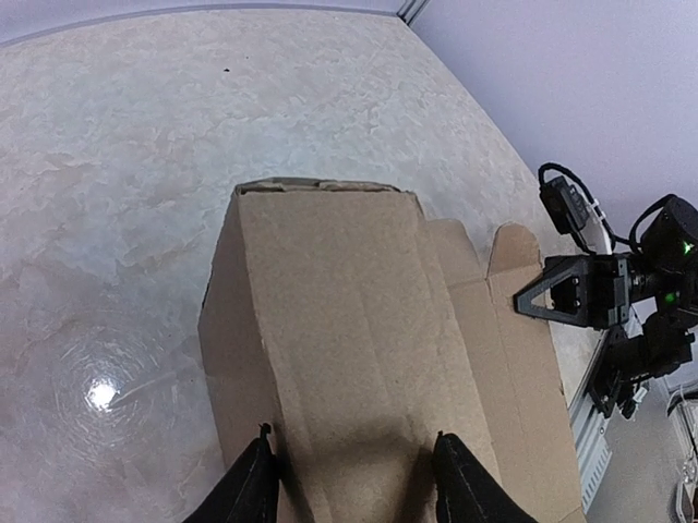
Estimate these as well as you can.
Camera-to-pixel (517, 299) range (inches)? -> 12.5
How far away does pixel (601, 186) sit from the point where this was shot (inches)? -> 24.0
How far away does pixel (623, 32) sit from the point where this was shot (inches)? -> 18.1
Depth reading at pixel (449, 173) (inches)? -> 19.5
If I'm looking through this camera, how far away is pixel (551, 148) (inches)? -> 25.8
Depth check: which is nearer the camera, pixel (178, 410) or pixel (673, 298)? -> pixel (178, 410)
Distance between pixel (517, 299) and pixel (673, 298) please
I need it in inches. -> 7.8
how far is it pixel (178, 410) to pixel (551, 148)
I need it in inches. -> 28.9
